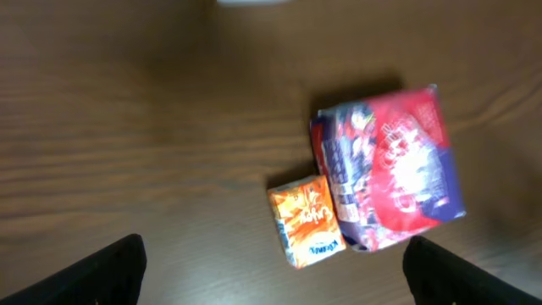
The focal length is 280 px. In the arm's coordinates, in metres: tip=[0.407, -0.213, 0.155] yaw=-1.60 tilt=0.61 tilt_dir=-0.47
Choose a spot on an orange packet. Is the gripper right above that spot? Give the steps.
Orange packet: at (306, 220)
Where the gripper would land: (219, 204)
Gap right in the picture ≈ 0.074 m
Gap up in the picture ≈ -0.012 m
Picture right, in the arm's axes = (cos(yaw), sin(yaw)) = (cos(-1.60), sin(-1.60)) = (-0.029, -1.000)
Picture up, in the arm's axes = (-sin(yaw), cos(yaw)) = (1.000, -0.029)
Move = gap right * picture right + gap up * picture up = 0.074 * (-0.029, -1.000) + (-0.012) * (1.000, -0.029) = (-0.014, -0.074) m
New position = tip + move = (0.407, -0.213) + (-0.014, -0.074) = (0.393, -0.287) m
Length of the move = sqrt((-0.014)^2 + (-0.074)^2) = 0.075 m
Lined up (within 0.02 m)? 0.075 >= 0.02, so no
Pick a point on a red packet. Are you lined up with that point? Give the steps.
Red packet: at (389, 165)
Where the gripper would land: (219, 204)
Gap right in the picture ≈ 0.136 m
Gap up in the picture ≈ 0.037 m
Picture right, in the arm's axes = (cos(yaw), sin(yaw)) = (cos(-1.60), sin(-1.60)) = (-0.029, -1.000)
Picture up, in the arm's axes = (-sin(yaw), cos(yaw)) = (1.000, -0.029)
Move = gap right * picture right + gap up * picture up = 0.136 * (-0.029, -1.000) + 0.037 * (1.000, -0.029) = (0.033, -0.137) m
New position = tip + move = (0.407, -0.213) + (0.033, -0.137) = (0.440, -0.350) m
Length of the move = sqrt(0.033^2 + (-0.137)^2) = 0.141 m
Lined up (within 0.02 m)? 0.141 >= 0.02, so no
